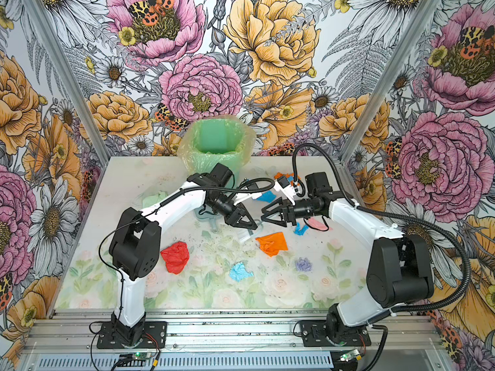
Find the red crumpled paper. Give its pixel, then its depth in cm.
(176, 256), 88.7 cm
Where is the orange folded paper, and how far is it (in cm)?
(271, 244), 91.3 cm
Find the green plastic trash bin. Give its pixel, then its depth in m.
(229, 142), 1.092 m
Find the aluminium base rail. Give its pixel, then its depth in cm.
(219, 337), 76.3 cm
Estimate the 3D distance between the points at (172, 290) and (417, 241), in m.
0.687
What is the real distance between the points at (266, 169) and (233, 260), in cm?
48.0
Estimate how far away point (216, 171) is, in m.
0.748
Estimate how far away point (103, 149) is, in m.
1.177
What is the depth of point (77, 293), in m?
0.825
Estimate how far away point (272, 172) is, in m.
1.188
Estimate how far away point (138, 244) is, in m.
0.505
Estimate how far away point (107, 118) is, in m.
1.086
